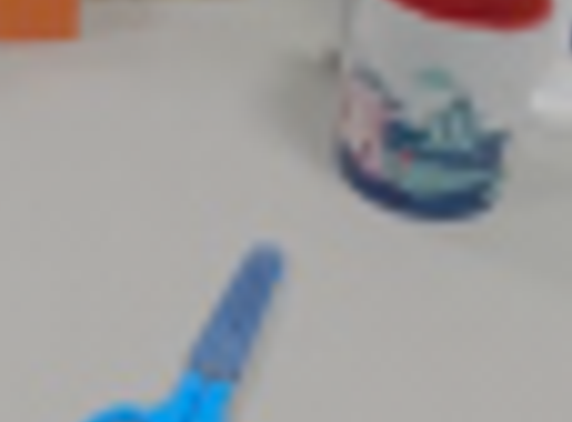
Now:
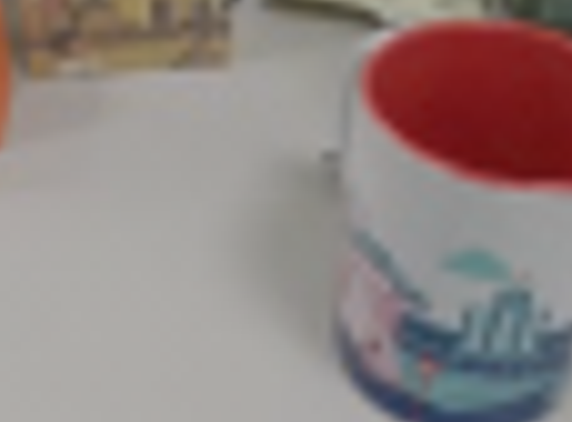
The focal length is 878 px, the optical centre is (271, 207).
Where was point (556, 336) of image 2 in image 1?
[490, 138]
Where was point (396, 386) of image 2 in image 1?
[380, 178]
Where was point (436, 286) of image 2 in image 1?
[410, 95]
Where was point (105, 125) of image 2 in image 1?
[155, 28]
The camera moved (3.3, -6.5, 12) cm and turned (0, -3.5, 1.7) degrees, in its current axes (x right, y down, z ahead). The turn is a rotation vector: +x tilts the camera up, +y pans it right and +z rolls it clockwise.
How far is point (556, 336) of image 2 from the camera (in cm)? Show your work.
Same point in image 1: (490, 138)
Lens distortion: too large to triangulate
Depth by eye: about 22.4 cm
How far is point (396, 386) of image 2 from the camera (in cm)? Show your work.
Same point in image 1: (380, 178)
Lens distortion: small
Without the rotation = (380, 178) rotated by (0, 3.5, -1.7) degrees = (434, 174)
Shift in y = 174 - 386 = -212 px
Pixels from centre = 174 - 207 = -33 px
Depth = (focal length * move down - pixels from centre * move ahead) / shift = (878 * (-6.5) - (-33) * 12) / (-212) = (-5707 - (-396)) / (-212) = -5311 / (-212) = 25.1 cm
